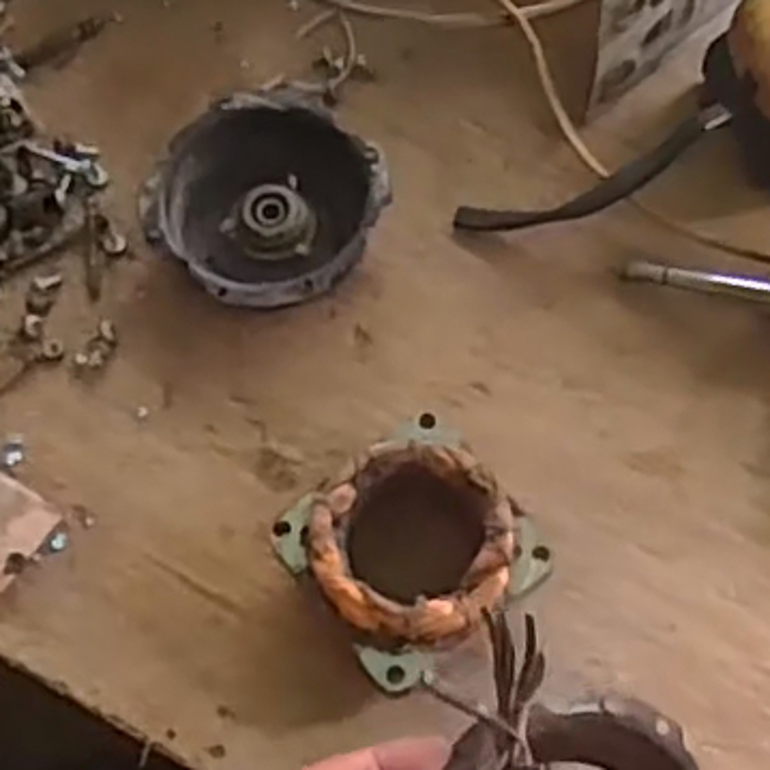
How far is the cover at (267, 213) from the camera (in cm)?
49.2
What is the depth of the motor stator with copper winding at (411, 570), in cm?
42.4
